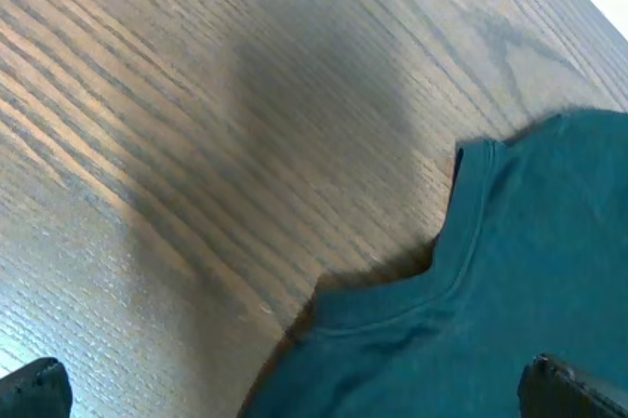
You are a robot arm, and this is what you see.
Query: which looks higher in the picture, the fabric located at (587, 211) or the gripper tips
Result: the fabric located at (587, 211)
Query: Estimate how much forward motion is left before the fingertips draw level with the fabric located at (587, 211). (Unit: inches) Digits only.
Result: 9.2
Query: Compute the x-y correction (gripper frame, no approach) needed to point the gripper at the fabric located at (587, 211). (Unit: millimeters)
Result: right by 206 and down by 77
